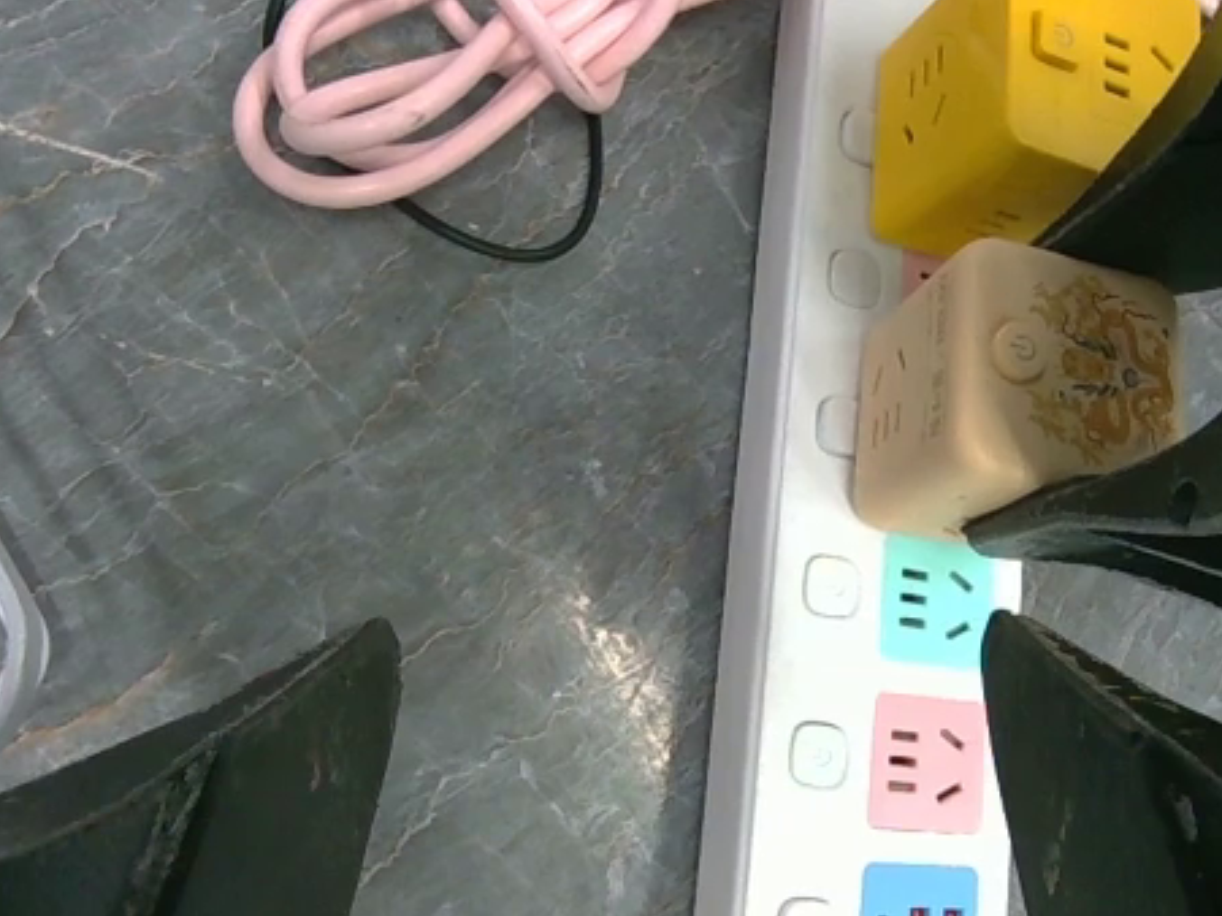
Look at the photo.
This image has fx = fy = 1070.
To widen the gap between the yellow cube socket adapter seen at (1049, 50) and the white power strip by moving only the yellow cube socket adapter, should it be shoved left or right in the image?
A: left
B: right
B
A graduated filter darkens the photo progressively toward its top edge. Which of the beige cube plug or the white power strip gets darkened more?
A: the beige cube plug
B: the white power strip
A
Quick one: tapping the yellow cube socket adapter to move it nearer the white power strip. right or left side, as seen in the image?
A: left
B: right
B
Scanning the photo from its left edge to its right, does the centre come after or before the beige cube plug?
A: after
B: before
B
Which side of centre would the beige cube plug appear on in a copy of this photo wrongly mirrored left-to-right twice, left or right?
A: right
B: left
A
